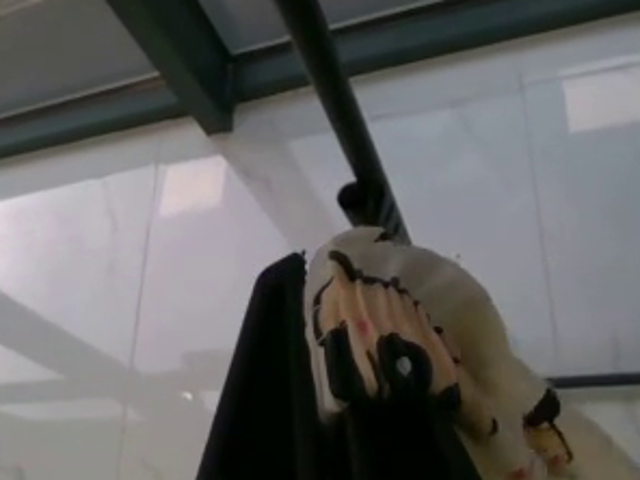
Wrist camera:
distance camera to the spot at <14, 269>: 59 inches
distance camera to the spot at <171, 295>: 53 inches
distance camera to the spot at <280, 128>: 57 inches
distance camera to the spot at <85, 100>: 63 inches
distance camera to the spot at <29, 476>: 49 inches
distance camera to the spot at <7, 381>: 53 inches
